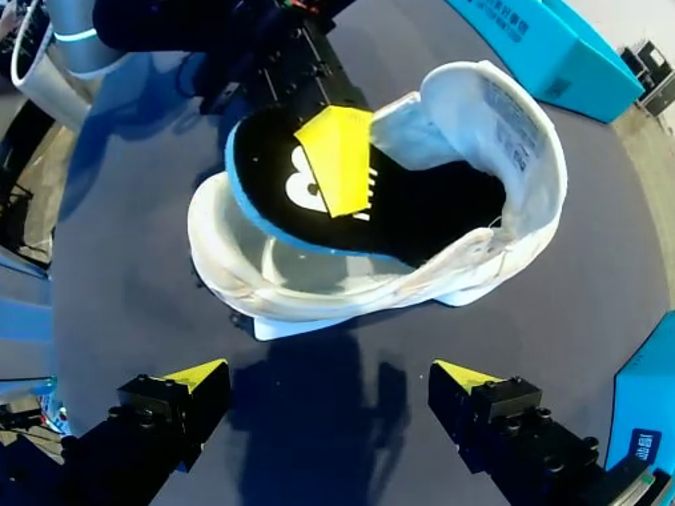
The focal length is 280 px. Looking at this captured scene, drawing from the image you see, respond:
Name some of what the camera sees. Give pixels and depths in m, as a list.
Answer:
- dark table [326, 470]: 0.168 m

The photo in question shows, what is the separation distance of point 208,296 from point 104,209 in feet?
0.517

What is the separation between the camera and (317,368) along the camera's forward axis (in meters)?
0.190

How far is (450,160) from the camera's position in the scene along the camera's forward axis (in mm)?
129

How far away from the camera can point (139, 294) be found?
192 mm

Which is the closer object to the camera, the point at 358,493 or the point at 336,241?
the point at 336,241

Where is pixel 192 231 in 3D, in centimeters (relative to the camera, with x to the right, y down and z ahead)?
(-5.3, -0.8, 9.2)

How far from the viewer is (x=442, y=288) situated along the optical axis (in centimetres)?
13.3

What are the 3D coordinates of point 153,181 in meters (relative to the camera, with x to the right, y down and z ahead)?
(-0.174, -0.070, 0.220)

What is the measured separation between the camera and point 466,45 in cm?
31.9

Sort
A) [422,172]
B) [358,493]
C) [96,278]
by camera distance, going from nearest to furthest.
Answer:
[422,172] → [358,493] → [96,278]

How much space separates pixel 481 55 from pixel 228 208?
454 millimetres

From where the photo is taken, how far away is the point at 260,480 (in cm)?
16.1

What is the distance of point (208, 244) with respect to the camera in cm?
9.1

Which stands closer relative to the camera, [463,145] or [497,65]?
[463,145]

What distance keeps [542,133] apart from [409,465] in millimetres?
234

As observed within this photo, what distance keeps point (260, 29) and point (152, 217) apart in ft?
0.624

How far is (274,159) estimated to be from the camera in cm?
9.0
